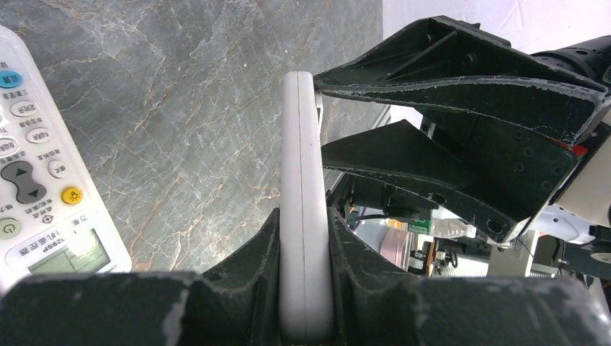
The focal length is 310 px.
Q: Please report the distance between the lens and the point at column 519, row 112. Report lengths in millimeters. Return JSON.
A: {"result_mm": 130}
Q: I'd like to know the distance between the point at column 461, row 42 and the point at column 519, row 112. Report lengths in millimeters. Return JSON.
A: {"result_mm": 48}
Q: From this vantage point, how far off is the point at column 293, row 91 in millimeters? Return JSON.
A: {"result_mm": 151}
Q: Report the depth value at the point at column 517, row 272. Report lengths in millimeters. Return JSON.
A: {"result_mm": 1010}
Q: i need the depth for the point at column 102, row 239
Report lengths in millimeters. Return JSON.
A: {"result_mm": 159}
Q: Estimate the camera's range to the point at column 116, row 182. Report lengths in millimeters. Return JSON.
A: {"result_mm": 184}
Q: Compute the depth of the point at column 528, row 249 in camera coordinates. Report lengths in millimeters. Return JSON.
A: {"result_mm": 966}
